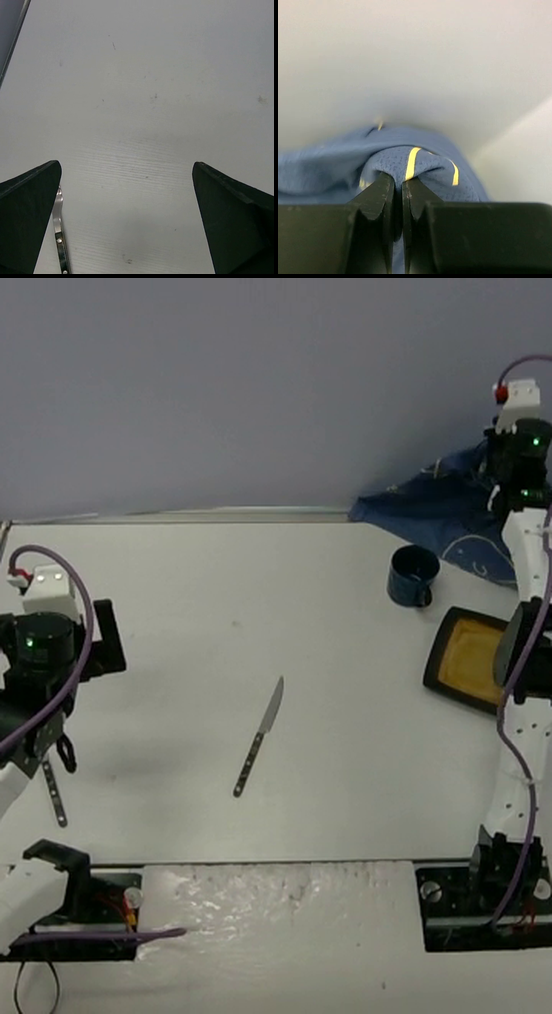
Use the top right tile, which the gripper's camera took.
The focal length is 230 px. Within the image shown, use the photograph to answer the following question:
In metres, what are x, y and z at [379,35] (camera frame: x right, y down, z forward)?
(-0.022, -0.063, 0.136)

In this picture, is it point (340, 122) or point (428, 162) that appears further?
point (340, 122)

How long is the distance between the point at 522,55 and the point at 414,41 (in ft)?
0.286

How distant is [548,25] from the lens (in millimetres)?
154

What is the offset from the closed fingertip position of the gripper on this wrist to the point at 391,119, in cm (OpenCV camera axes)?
(-1.3, -3.8, 7.8)

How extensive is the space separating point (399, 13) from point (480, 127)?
7.21 inches

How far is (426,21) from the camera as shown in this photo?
0.440 ft

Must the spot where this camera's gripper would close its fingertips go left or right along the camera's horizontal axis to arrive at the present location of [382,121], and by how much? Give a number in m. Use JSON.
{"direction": "left", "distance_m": 0.022}

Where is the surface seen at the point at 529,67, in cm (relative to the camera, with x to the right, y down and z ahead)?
(9.3, -5.7, 19.0)

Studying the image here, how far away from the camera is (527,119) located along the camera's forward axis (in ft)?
0.897

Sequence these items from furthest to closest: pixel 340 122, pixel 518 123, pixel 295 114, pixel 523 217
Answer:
pixel 518 123, pixel 340 122, pixel 295 114, pixel 523 217

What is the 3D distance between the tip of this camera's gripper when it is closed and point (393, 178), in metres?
0.039

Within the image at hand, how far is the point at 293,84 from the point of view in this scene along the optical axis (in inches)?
6.32

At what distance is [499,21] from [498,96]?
8.8 cm

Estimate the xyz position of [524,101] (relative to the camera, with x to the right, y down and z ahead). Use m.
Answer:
(0.112, -0.036, 0.239)

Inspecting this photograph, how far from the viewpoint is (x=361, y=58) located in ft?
0.494

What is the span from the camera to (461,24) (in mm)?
140

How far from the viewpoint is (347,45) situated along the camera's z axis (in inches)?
5.49

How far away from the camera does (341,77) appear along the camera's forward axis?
163mm

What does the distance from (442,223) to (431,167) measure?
3.63 inches

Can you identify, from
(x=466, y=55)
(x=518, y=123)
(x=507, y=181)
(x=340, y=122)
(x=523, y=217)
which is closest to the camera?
(x=523, y=217)

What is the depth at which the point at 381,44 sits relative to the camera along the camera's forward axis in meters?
0.143

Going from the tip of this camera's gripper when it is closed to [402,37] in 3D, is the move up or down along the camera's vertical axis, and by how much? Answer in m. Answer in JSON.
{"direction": "up", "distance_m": 0.083}

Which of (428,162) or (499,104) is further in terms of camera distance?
(499,104)

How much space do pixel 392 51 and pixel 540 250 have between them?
0.143 meters

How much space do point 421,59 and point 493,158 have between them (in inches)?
9.03
